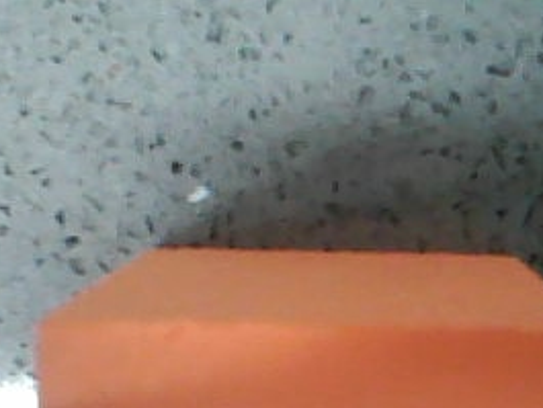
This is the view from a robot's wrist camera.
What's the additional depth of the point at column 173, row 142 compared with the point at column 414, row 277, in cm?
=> About 2.8 centimeters
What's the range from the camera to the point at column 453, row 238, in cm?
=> About 16.3 centimeters
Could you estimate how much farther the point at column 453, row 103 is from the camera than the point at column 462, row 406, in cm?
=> About 5.8 centimeters
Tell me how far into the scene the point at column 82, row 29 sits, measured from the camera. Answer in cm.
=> About 16.6 centimeters
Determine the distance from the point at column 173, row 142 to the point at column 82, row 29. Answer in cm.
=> About 2.4 centimeters
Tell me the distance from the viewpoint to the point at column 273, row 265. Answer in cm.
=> About 14.8 centimeters
